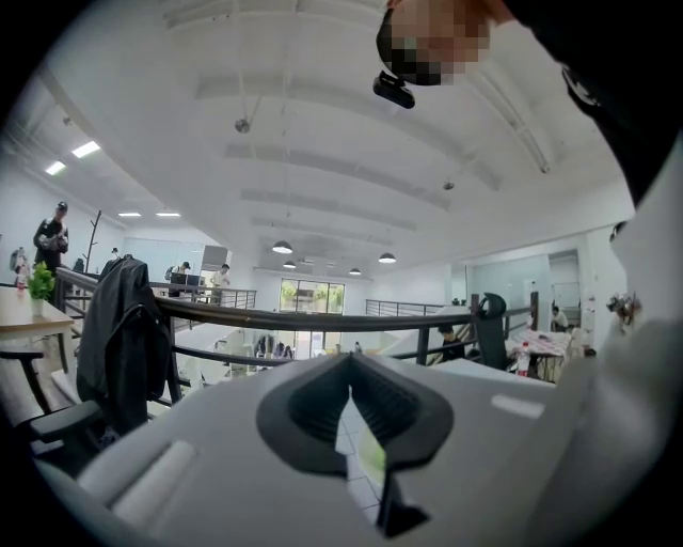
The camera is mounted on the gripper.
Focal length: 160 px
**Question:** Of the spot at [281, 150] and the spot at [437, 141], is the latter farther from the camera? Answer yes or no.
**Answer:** No.

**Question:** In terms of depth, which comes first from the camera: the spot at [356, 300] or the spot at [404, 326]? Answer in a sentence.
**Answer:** The closer one is the spot at [404, 326].

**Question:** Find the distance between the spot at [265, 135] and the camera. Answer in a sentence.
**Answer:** That's 2.09 metres.

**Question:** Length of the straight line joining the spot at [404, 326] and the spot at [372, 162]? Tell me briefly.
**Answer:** 3.10 metres or so.

